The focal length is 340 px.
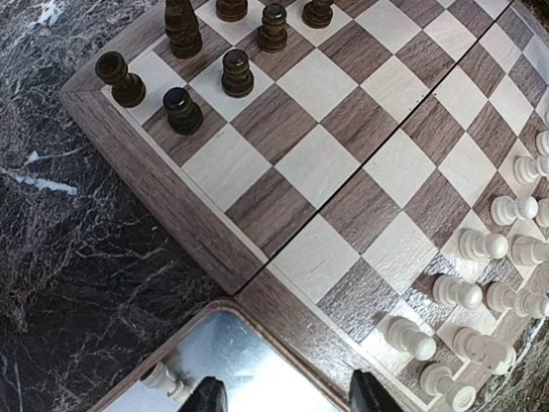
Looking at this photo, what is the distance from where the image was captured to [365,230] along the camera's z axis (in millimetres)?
155

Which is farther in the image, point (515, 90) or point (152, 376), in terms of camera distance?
point (515, 90)

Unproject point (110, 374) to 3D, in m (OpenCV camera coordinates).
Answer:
(-0.095, 0.096, 0.164)

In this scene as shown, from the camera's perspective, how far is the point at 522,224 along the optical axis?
16.2 centimetres

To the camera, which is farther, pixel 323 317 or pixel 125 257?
pixel 125 257

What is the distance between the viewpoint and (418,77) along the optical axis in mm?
165

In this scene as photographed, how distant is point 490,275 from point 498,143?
7.6 centimetres

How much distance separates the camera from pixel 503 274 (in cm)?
15.9

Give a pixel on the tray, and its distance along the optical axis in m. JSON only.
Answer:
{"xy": [270, 407], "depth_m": 0.166}

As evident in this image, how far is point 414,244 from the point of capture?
15.6cm

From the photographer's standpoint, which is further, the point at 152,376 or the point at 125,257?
the point at 125,257

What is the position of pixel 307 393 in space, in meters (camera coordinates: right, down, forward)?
(0.018, 0.104, 0.168)

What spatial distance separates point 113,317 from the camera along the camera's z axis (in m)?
0.167

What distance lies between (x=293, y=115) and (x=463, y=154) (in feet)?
0.306

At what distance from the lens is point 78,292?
0.548ft

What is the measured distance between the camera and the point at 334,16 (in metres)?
0.165

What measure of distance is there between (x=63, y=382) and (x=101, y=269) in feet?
0.261

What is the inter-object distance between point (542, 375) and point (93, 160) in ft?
1.129
